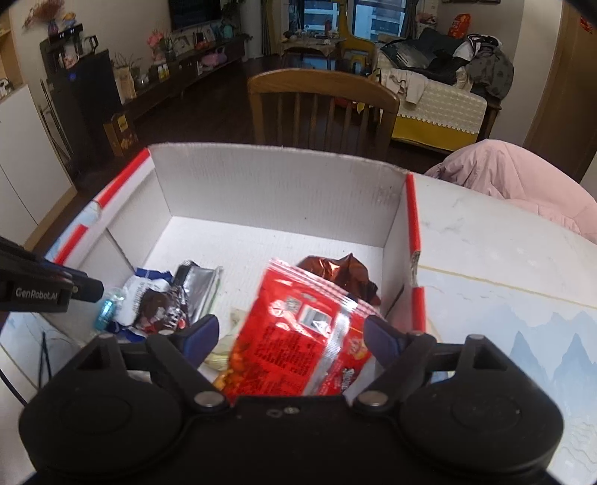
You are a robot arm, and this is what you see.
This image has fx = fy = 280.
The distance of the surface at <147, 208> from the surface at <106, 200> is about 2.8 in.
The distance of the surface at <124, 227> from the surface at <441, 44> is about 118.2 in.
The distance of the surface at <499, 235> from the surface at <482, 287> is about 4.6 in.
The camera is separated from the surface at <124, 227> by 10.1 in.
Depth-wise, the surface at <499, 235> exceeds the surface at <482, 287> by 2.1 in.
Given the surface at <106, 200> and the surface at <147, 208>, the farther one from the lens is the surface at <147, 208>.
